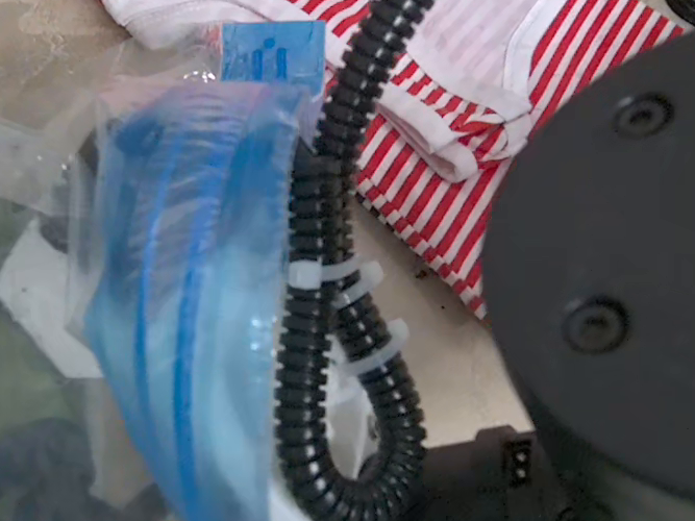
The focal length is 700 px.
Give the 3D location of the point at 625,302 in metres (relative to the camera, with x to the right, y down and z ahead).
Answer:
(0.030, 0.004, 0.079)

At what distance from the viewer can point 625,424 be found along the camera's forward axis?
7.2 cm

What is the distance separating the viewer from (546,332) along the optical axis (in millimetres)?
80

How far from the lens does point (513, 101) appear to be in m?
0.35

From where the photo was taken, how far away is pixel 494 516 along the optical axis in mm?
146

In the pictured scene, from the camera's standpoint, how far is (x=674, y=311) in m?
0.08

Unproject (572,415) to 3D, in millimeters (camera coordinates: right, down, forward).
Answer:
(23, 15, 75)

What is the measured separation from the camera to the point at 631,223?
8.4 centimetres

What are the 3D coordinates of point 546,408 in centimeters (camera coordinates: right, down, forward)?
(2.1, 1.5, 7.6)

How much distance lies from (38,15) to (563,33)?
26.5 cm

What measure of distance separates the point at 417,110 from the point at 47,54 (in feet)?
0.56

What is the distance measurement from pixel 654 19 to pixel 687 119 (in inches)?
14.01

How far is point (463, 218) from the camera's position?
1.087ft

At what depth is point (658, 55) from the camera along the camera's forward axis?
0.10 metres

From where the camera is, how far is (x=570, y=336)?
80 mm
